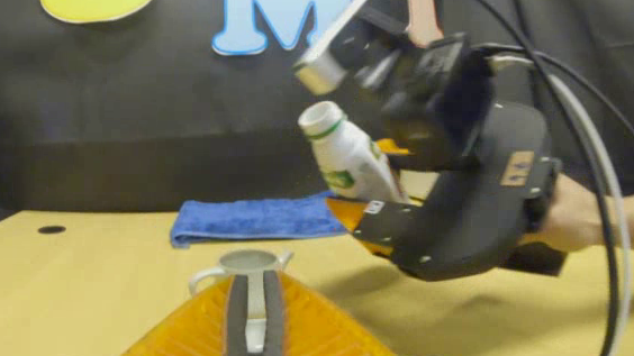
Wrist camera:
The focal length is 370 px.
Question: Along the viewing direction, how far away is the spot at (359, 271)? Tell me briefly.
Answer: The distance between the lens and the spot at (359, 271) is 0.480 m.

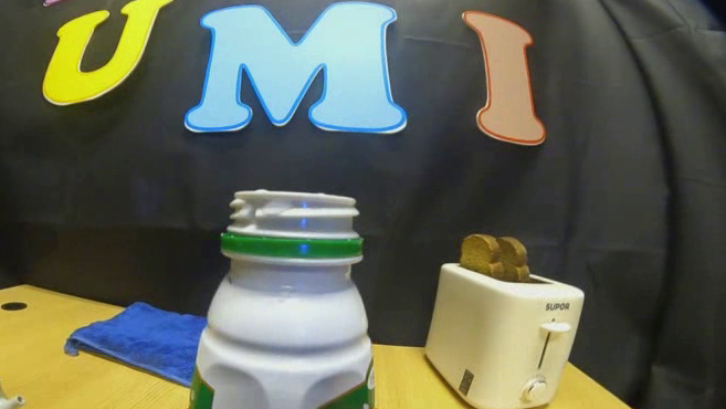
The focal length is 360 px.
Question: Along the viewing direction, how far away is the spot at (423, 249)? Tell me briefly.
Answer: The distance between the lens and the spot at (423, 249) is 0.532 m.

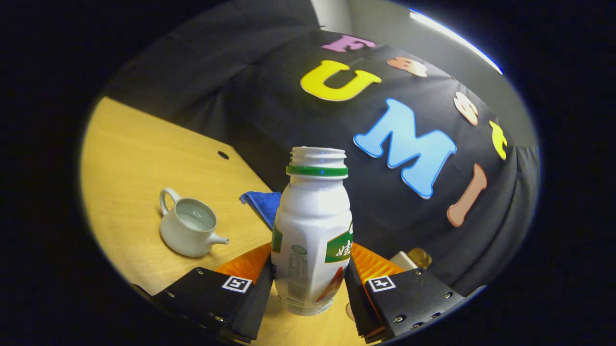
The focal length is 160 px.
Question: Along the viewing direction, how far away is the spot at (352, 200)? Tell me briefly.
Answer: The distance between the lens and the spot at (352, 200) is 0.490 m.

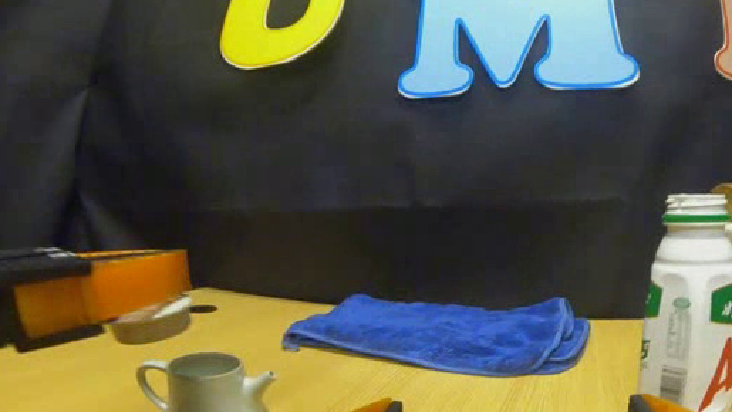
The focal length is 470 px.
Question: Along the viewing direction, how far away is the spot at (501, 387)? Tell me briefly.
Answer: The distance between the lens and the spot at (501, 387) is 0.370 m.

